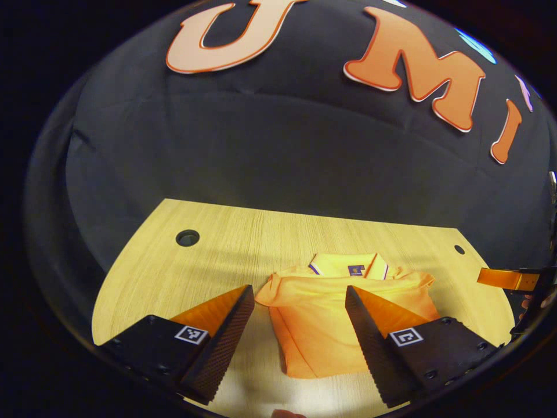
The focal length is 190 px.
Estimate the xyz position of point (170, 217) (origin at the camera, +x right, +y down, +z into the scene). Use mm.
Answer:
(-273, 24, 409)

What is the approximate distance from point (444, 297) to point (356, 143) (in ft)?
1.53

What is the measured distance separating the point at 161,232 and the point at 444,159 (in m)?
0.74

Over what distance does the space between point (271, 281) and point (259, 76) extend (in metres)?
0.43

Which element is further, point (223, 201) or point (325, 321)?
point (223, 201)

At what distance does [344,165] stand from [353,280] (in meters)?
0.28

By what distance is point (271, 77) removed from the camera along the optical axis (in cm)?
26.6

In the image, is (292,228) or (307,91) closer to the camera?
(307,91)

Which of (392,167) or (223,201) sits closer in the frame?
(392,167)

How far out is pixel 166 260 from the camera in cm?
30.3

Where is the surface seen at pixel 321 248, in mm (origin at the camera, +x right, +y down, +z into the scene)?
(93, 99, 388)

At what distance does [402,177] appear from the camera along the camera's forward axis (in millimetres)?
381

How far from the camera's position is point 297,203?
18.16 inches

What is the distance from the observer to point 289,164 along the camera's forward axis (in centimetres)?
38.8

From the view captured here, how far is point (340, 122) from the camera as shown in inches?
12.57

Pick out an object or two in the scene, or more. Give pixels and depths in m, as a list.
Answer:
- pale wooden table (219, 255): 0.339 m

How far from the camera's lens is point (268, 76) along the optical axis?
265mm

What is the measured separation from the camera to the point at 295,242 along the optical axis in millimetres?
398
